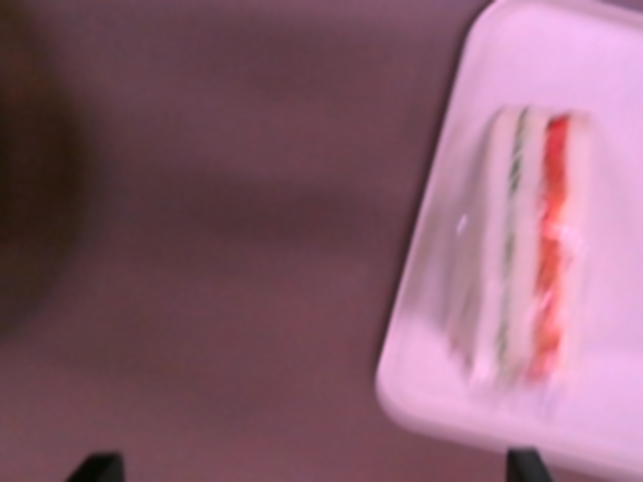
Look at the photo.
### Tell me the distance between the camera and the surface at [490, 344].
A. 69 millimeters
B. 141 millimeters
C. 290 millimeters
C. 290 millimeters

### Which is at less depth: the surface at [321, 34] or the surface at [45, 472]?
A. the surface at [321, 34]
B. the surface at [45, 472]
A. the surface at [321, 34]

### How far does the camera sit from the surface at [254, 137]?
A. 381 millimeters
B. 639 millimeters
A. 381 millimeters

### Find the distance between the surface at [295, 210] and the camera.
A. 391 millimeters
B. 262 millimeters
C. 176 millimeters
A. 391 millimeters

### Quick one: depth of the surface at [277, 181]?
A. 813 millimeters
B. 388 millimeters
B. 388 millimeters

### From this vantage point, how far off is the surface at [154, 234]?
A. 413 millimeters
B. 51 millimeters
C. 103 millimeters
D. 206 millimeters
A. 413 millimeters

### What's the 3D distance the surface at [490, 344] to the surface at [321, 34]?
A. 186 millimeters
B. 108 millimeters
A. 186 millimeters

